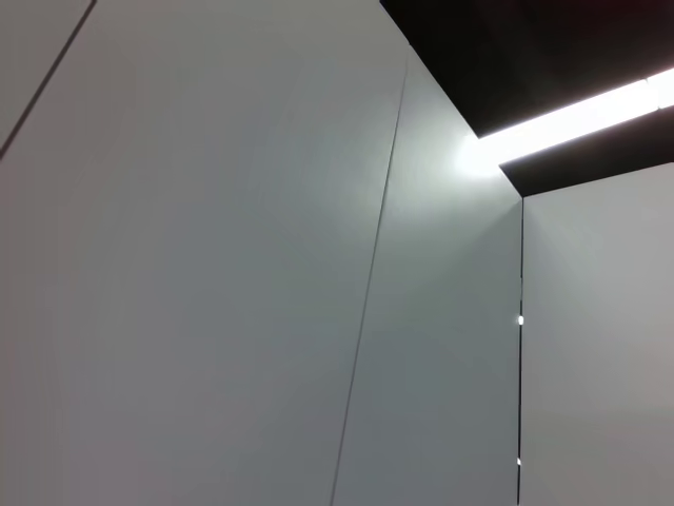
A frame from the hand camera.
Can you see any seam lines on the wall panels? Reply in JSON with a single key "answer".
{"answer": "yes"}
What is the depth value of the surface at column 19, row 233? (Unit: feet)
1.5
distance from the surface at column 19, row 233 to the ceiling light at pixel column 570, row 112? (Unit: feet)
9.8
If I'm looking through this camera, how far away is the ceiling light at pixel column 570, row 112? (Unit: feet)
10.0
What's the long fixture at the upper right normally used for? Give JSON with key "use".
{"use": "lighting the room"}
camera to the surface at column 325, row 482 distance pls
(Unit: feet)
2.1
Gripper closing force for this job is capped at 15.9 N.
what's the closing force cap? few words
15.9 N max
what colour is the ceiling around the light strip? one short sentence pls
The ceiling is black.
